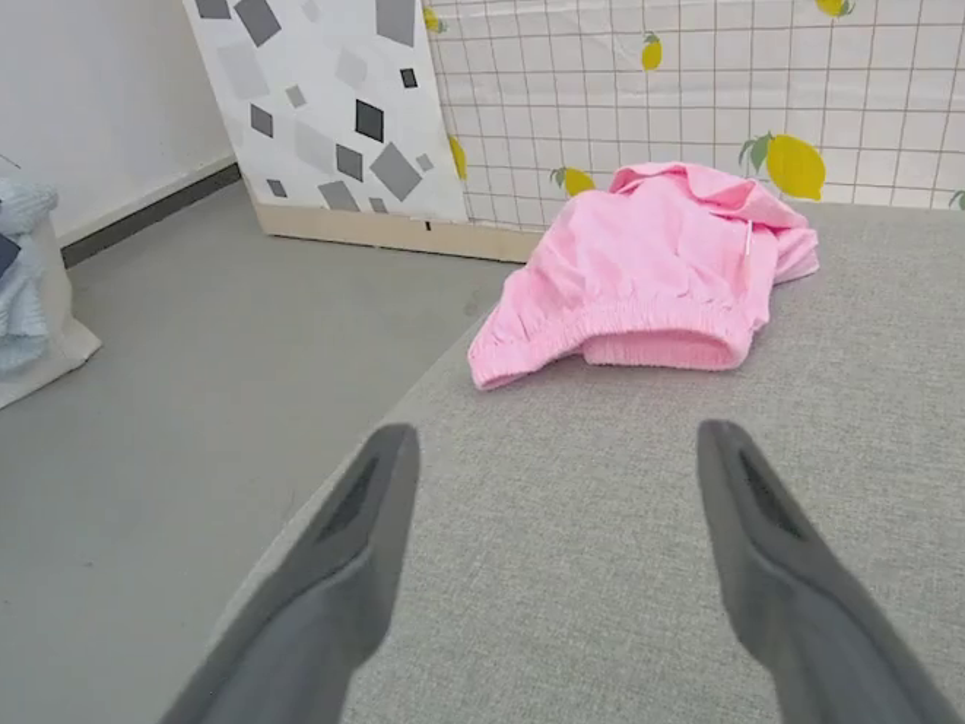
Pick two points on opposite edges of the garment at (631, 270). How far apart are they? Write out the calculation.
True span ≈ 18.3 cm
Edges: (506, 281), (816, 255)
Span in the image = √((816 − 506)² + (281 − 255)²) = 311 px
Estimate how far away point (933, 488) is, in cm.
28.4
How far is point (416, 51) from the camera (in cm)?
114.5
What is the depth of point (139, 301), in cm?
146.9
